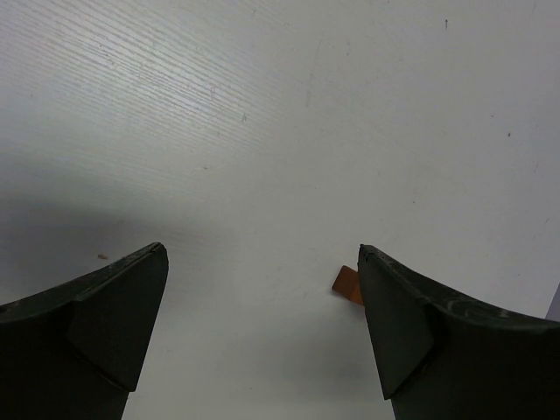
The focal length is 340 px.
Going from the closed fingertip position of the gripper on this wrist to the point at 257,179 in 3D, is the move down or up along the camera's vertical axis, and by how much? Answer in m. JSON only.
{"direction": "up", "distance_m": 0.046}

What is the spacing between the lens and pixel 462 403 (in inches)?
2.78

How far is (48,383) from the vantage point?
7.3 centimetres

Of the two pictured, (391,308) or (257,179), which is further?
(257,179)

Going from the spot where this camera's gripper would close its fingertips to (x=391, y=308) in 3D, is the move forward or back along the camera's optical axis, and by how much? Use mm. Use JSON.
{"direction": "back", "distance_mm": 43}

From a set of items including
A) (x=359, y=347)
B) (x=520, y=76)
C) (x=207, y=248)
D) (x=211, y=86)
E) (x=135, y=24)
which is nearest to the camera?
(x=135, y=24)

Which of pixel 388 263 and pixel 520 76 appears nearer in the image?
pixel 388 263

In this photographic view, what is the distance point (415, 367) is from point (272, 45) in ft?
0.860

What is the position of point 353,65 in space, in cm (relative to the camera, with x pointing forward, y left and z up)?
(32.2, -7.6, 13.9)

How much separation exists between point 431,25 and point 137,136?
0.320m

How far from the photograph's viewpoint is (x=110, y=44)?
0.223 metres

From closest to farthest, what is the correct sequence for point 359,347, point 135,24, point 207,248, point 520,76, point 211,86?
1. point 135,24
2. point 211,86
3. point 207,248
4. point 359,347
5. point 520,76

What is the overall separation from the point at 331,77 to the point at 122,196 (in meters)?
0.208

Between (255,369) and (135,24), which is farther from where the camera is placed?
(255,369)

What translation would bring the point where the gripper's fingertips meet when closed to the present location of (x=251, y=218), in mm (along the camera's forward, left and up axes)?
(158, 14, 12)

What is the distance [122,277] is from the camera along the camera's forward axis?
10.5 cm

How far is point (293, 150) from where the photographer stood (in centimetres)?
31.2

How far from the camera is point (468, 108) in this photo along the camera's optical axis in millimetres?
421

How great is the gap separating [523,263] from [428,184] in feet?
1.096

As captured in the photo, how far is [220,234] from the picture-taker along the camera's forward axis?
29.6 cm

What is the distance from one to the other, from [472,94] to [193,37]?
347 millimetres

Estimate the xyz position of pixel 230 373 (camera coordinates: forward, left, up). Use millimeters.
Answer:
(337, 42, -158)

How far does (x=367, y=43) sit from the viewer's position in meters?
0.324

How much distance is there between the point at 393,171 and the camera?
1.254 ft

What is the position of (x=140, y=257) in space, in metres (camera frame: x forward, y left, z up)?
(0.121, 0.047, -0.016)

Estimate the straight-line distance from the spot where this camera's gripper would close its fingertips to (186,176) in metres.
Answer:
0.143

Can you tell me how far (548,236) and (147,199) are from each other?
700 millimetres
